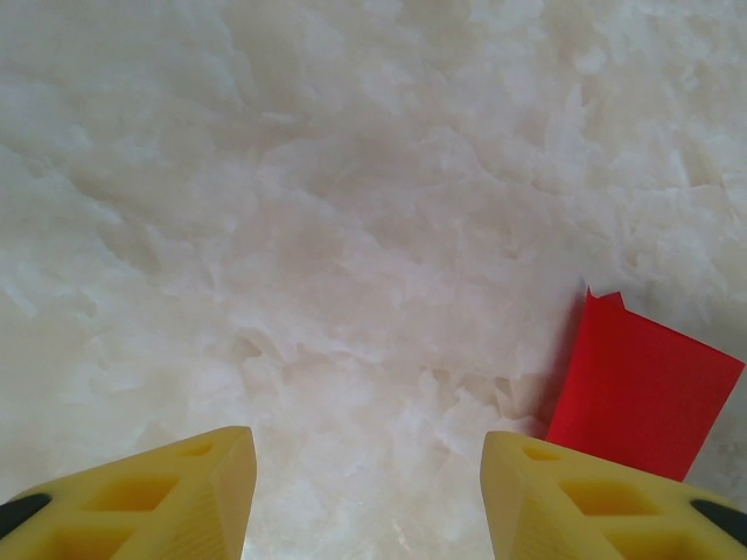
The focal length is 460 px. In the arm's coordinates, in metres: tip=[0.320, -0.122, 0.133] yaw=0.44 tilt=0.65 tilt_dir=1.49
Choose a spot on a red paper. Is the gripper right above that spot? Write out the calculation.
Red paper: pixel (647, 390)
Going straight down, the gripper lands at: (274, 383)
Offset right in the image: about 0.209 m
Offset up in the image: about -0.010 m
Image right, in the arm's axes = (cos(yaw), sin(yaw)) = (cos(0.44), sin(0.44)) = (0.905, 0.426)
Image up, in the arm's axes = (-sin(yaw), cos(yaw)) = (-0.426, 0.905)
Move = offset right * image right + offset up * image up = 0.209 * (0.905, 0.426) + (-0.010) * (-0.426, 0.905) = (0.193, 0.080) m
Goal = tip + move = (0.320, -0.122) + (0.193, 0.080) = (0.513, -0.042) m
Length of the move = sqrt(0.193^2 + 0.080^2) = 0.209 m
Lined up (within 0.02 m)? 0.209 >= 0.02, so no
